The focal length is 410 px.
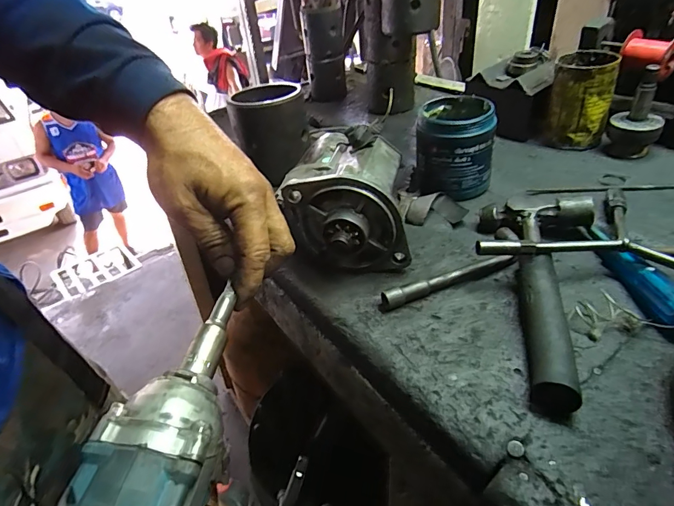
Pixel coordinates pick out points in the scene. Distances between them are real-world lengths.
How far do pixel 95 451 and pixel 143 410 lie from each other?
25mm

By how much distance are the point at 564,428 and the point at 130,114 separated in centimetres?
36.1

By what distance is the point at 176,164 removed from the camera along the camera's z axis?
0.903 ft

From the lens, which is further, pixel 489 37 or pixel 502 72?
pixel 489 37

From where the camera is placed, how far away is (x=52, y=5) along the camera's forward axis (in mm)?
267

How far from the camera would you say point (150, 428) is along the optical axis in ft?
0.642

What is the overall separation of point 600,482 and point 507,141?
0.505m

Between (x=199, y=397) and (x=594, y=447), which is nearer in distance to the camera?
(x=199, y=397)

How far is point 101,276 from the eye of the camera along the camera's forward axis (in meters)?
2.009

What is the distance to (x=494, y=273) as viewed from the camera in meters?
0.395

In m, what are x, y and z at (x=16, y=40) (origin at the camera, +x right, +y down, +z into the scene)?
(-0.208, -0.138, 0.261)

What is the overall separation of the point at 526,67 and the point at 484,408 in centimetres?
53.6

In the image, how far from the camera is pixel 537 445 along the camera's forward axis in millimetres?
260

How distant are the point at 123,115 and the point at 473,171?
1.227 feet

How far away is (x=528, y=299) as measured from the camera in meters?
0.335

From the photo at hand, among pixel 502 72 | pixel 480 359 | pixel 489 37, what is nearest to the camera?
pixel 480 359

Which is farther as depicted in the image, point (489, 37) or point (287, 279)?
point (489, 37)

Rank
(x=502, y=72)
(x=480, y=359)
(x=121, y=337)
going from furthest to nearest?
1. (x=121, y=337)
2. (x=502, y=72)
3. (x=480, y=359)

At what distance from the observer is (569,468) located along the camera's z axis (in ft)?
0.809

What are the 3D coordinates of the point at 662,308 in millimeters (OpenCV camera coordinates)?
(253, 43, 322)

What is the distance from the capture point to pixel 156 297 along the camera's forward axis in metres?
1.659

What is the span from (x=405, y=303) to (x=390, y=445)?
121mm

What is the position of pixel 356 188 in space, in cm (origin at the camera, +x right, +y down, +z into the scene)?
(1.8, -5.8, 36.7)
